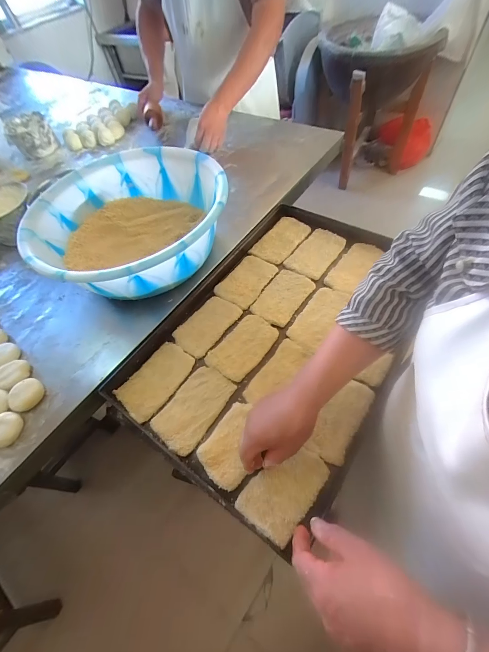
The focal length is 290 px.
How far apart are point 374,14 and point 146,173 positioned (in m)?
1.995

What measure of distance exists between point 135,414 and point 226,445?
17.4cm

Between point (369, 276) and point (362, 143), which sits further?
point (362, 143)

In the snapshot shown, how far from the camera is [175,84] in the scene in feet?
6.367

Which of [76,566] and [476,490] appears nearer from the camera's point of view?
[476,490]

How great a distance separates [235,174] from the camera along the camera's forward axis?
0.797 m

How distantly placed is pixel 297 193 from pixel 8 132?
988mm

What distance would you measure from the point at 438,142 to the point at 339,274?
6.489ft

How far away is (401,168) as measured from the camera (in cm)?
195.9

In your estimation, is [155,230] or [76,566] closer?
[155,230]

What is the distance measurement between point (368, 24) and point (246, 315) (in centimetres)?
216.2

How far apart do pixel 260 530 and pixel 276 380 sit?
22.4 cm

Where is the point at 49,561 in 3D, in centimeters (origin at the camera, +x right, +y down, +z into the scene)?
(-69.0, 83.5, 101.9)

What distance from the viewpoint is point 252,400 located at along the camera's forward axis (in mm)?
498

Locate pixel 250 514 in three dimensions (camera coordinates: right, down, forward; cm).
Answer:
(0.9, 26.5, 40.5)

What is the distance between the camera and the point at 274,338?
565mm

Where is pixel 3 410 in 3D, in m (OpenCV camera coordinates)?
(-0.422, 0.148, 0.503)

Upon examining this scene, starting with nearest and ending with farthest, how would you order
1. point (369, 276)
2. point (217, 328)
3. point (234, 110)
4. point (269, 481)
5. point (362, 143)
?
1. point (369, 276)
2. point (269, 481)
3. point (217, 328)
4. point (234, 110)
5. point (362, 143)

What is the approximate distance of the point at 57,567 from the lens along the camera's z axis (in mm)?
1026

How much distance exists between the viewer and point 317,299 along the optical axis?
0.597 meters

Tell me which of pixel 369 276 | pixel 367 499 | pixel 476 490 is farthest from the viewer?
pixel 367 499

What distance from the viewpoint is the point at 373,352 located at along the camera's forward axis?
13.78 inches

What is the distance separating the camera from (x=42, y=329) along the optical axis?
1.995 ft
